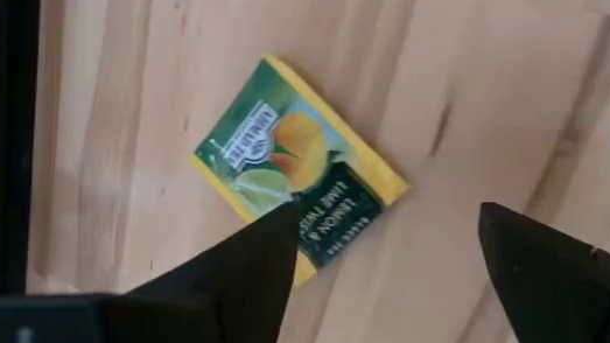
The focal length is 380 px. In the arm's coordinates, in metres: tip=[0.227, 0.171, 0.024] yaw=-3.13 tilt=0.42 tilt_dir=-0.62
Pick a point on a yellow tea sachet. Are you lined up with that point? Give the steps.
Yellow tea sachet: at (280, 153)
Where the gripper would land: (417, 196)
Gap right in the image: about -0.055 m
Gap up in the image: about 0.016 m
Image right, in the arm's axes = (cos(yaw), sin(yaw)) = (cos(-3.13), sin(-3.13)) = (-1.000, -0.012)
Image up, in the arm's axes = (-sin(yaw), cos(yaw)) = (0.012, -1.000)
Move = gap right * image right + gap up * image up = -0.055 * (-1.000, -0.012) + 0.016 * (0.012, -1.000) = (0.055, -0.015) m
Target = tip + move = (0.227, 0.171) + (0.055, -0.015) = (0.282, 0.156) m
Distance to move = sqrt(0.055^2 + (-0.015)^2) = 0.057 m
Lined up (within 0.02 m)? 0.057 >= 0.02, so no
